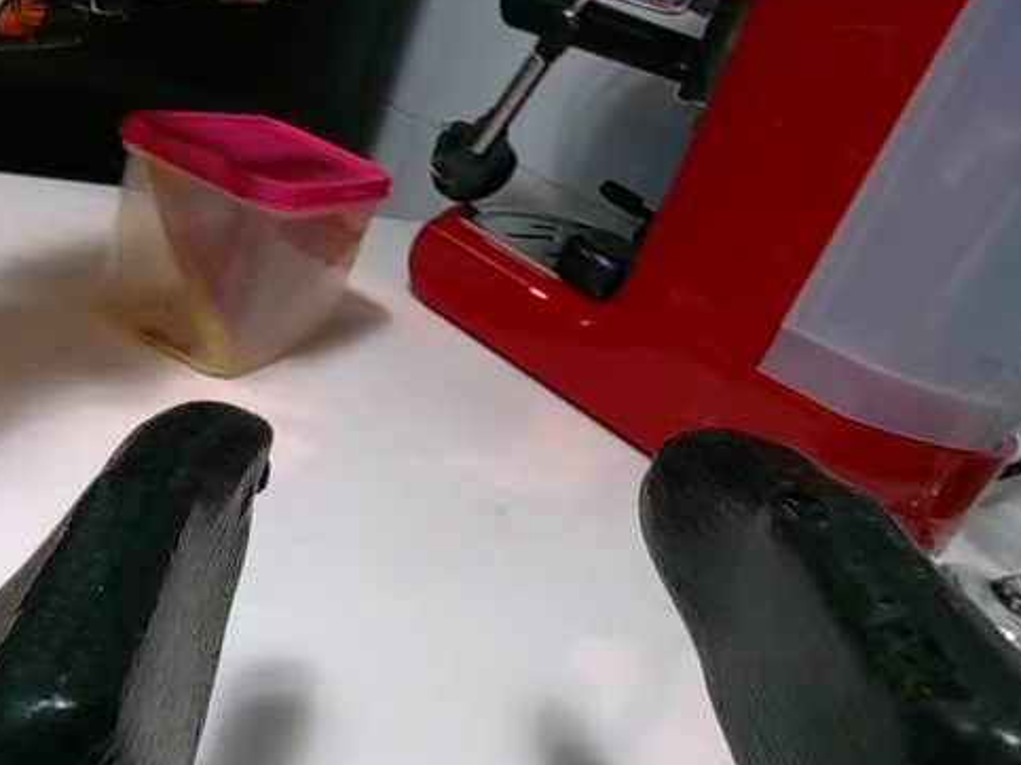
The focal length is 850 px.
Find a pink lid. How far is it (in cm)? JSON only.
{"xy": [292, 174], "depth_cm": 27.7}
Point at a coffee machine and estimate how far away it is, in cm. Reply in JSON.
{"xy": [842, 286], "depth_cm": 29.7}
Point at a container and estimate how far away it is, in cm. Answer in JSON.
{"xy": [246, 212], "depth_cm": 25.1}
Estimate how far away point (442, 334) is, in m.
0.40
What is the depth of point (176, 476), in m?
0.08
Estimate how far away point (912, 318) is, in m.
0.29
